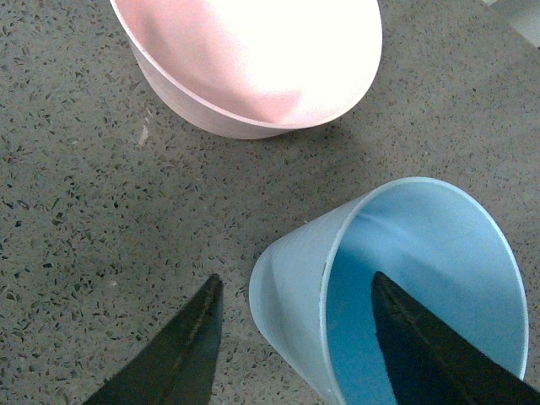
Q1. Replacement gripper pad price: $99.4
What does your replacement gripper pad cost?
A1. $99.4

Q2. Calculate the distance from the surface at (109,369) to the cup seen at (439,254). Give it in centimeters.
A2. The surface at (109,369) and the cup seen at (439,254) are 13.1 cm apart.

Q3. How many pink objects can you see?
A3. I can see one pink object.

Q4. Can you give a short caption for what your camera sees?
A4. Gripper reaching for a pastel cup

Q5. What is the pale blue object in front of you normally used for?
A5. It looks like a cup, which is normally used for holding drinks.

